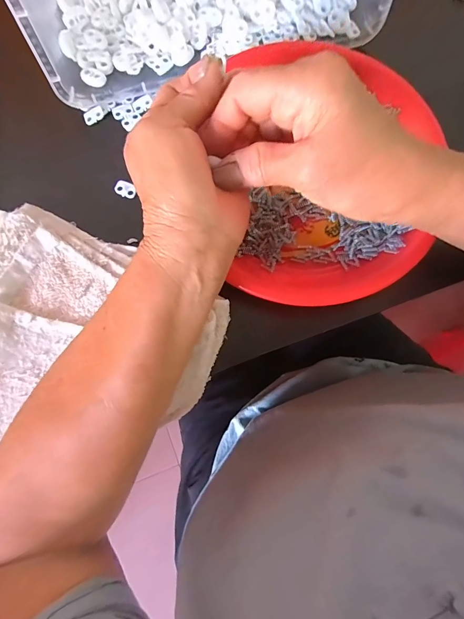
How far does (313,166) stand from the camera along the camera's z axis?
16.7cm

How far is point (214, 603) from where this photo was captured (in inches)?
7.22

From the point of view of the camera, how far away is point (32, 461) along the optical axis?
18.7 cm

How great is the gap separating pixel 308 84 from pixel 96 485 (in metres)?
0.24

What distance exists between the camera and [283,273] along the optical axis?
271mm

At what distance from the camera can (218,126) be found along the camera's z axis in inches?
7.78

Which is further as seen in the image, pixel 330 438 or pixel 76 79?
pixel 76 79

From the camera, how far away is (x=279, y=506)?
0.736ft

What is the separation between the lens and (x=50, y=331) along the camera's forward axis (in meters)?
0.25

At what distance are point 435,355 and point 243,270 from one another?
3.503 ft

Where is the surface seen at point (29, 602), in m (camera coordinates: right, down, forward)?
(-0.106, 0.153, 0.175)

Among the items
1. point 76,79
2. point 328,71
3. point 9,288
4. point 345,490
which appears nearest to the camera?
point 328,71

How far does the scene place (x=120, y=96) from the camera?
0.30 meters

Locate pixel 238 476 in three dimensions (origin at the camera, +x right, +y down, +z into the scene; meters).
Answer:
(0.006, 0.141, 0.283)

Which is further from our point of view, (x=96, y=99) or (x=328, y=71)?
(x=96, y=99)

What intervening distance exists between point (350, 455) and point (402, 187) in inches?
6.96

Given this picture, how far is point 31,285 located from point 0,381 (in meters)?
0.07

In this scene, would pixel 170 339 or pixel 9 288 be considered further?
pixel 9 288

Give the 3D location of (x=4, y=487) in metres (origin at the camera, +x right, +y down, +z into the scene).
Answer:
(-0.126, 0.099, 0.186)

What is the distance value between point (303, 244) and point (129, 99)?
205mm

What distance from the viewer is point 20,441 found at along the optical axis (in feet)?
0.62

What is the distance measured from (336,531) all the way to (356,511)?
0.054 feet

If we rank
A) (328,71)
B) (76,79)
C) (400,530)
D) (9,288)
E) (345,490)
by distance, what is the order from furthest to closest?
(76,79) → (9,288) → (345,490) → (400,530) → (328,71)
